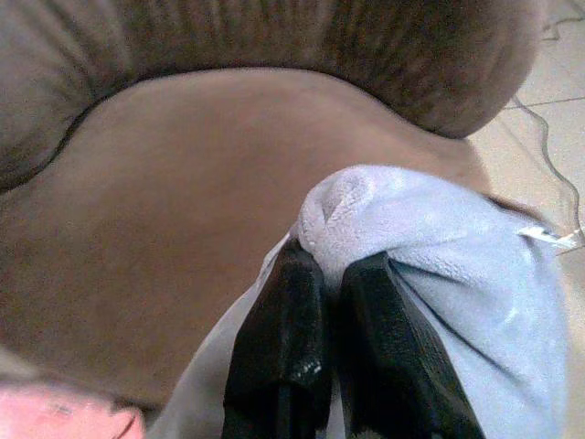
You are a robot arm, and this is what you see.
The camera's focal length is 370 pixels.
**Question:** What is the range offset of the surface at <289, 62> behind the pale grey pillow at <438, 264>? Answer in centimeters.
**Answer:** 58.0 cm.

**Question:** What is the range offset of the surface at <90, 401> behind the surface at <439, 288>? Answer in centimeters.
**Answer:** 29.8 cm.

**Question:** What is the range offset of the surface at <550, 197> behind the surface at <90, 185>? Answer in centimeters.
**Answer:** 68.8 cm.

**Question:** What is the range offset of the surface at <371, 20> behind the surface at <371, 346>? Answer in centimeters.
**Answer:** 54.1 cm.

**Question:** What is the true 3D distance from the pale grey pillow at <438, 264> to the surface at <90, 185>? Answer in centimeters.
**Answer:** 47.4 cm.

